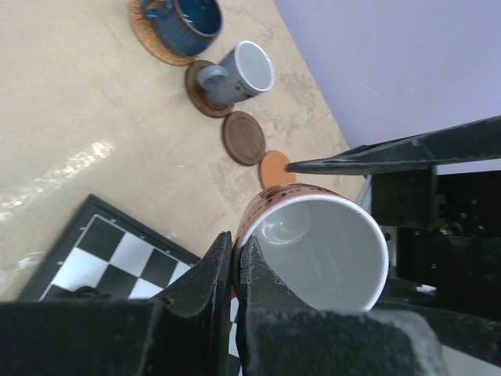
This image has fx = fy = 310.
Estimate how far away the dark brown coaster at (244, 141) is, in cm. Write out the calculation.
Real size ≈ 8.8 cm
Edge pixels: (243, 112), (243, 164)
Size in pixels = 164 - 112 = 52 px
Distance = focal length × real size / size in pixels = 310 × 8.8 / 52 = 52.5 cm
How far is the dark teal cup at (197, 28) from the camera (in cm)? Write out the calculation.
Real size ≈ 8.5 cm
Edge pixels: (155, 28), (221, 28)
Size in pixels = 221 - 155 = 66 px
Distance = focal length × real size / size in pixels = 310 × 8.5 / 66 = 39.9 cm
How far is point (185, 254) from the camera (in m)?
0.366
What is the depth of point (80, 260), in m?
0.287
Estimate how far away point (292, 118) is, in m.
0.601
